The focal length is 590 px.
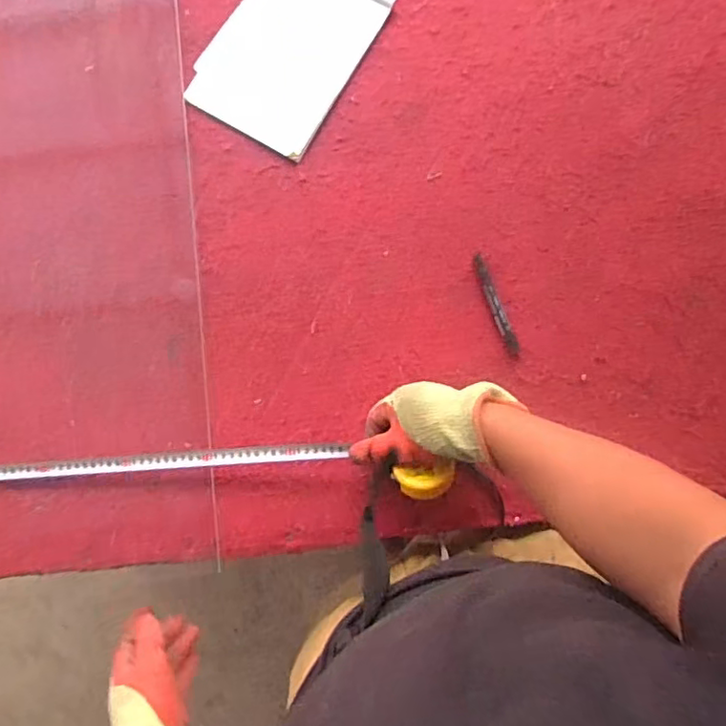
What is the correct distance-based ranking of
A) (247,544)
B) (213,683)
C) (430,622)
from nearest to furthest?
(430,622) < (247,544) < (213,683)

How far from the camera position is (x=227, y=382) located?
0.731 meters

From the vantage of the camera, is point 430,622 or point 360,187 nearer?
point 430,622

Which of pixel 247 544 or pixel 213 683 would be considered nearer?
pixel 247 544

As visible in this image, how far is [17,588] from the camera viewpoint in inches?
60.20

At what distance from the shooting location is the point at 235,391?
2.395 ft

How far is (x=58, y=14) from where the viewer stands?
789 millimetres

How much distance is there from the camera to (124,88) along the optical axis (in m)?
0.761

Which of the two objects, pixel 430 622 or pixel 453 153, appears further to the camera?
pixel 453 153

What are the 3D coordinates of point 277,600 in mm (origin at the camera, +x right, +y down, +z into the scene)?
(-211, 581, 1493)

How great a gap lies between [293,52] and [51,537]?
0.679 metres

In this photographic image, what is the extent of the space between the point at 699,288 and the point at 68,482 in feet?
2.630

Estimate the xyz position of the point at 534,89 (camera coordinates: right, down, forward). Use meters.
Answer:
(0.225, -0.361, 0.763)

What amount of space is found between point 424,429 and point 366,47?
1.678 ft

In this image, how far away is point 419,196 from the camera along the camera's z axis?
0.754m

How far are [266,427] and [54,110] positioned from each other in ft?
1.648

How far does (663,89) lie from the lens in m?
0.763

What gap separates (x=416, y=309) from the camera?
0.738 m

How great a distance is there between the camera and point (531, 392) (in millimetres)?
717

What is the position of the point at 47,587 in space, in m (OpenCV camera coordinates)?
(-0.807, 0.568, 1.544)

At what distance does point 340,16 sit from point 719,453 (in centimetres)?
73.2

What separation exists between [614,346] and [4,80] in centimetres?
86.6

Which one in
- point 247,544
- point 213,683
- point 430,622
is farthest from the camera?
point 213,683
